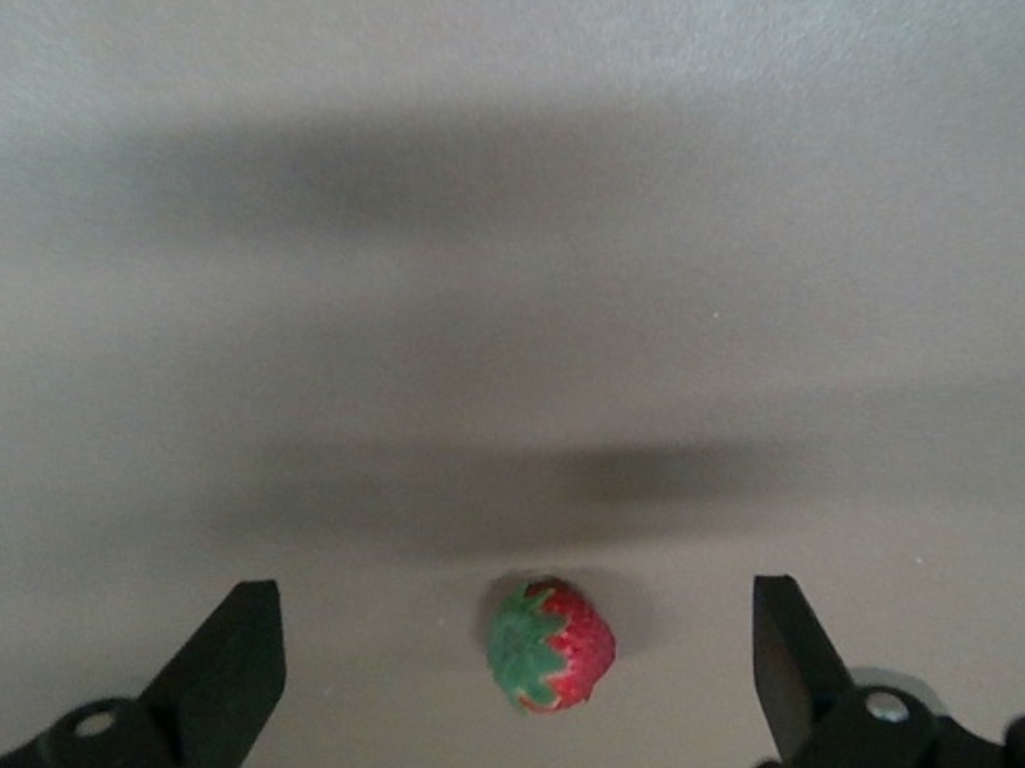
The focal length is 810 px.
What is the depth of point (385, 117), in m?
0.191
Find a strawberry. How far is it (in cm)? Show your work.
Position in the image: (552, 645)
Opposite edges: (512, 597), (586, 701)
Span in the image = √((586 − 512)² + (701 − 597)²) = 128 px
Physical span ≈ 3.4 cm
Distance from the camera = focal length × physical span ÷ span in the image = 810 × 3.4 ÷ 128 = 21.5 cm
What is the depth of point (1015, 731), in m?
0.101
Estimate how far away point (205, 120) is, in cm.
19.2
